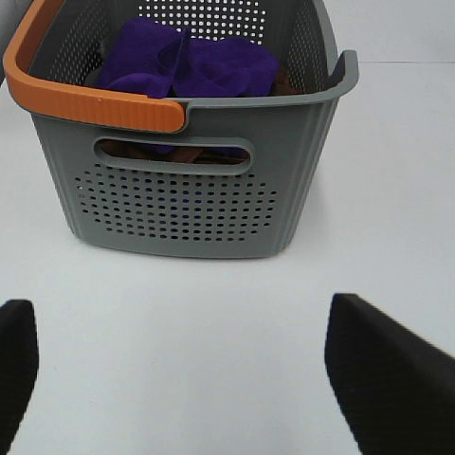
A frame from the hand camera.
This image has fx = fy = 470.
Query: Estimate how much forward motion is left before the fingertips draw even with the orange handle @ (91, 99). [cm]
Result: 22.6
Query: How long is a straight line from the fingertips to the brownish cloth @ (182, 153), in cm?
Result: 27.1
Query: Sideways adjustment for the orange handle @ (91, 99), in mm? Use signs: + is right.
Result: -57
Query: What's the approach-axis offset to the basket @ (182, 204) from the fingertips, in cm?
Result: 27.4
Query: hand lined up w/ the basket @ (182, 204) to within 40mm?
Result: no
